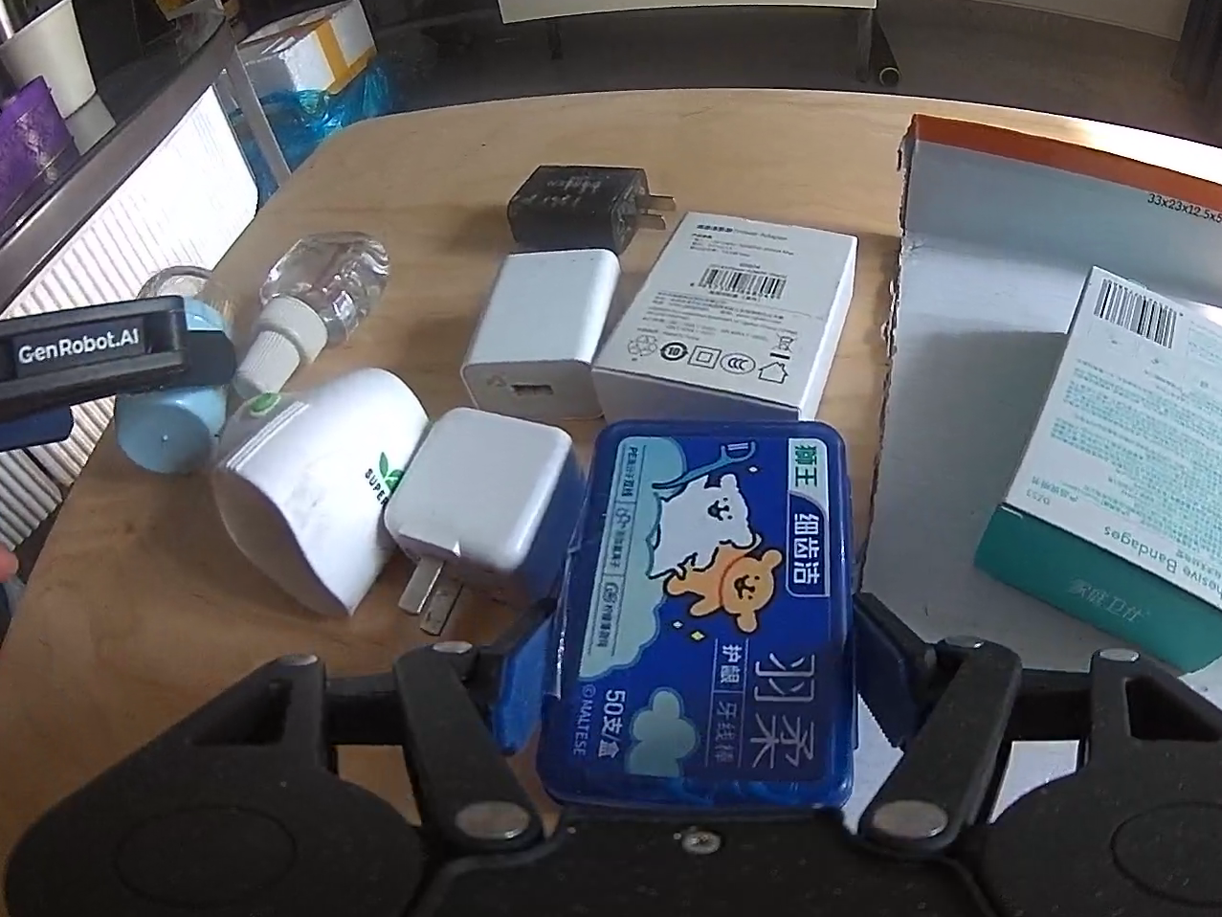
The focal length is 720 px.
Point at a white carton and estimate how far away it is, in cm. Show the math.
Location: (736, 327)
Edges: (626, 311), (838, 342)
Size in pixels = √((838 - 626)² + (342 - 311)²) = 214 px
Actual size ≈ 5.9 cm
Distance from the camera = focal length × actual size / size in pixels = 720 × 5.9 / 214 = 19.9 cm
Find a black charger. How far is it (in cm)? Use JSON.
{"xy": [583, 208], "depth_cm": 24.3}
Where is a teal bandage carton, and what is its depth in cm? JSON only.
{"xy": [1147, 461], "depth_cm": 14.6}
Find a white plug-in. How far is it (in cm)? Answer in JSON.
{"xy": [485, 493], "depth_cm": 16.3}
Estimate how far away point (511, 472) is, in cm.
16.6
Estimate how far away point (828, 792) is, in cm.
9.9
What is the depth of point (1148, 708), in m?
0.073
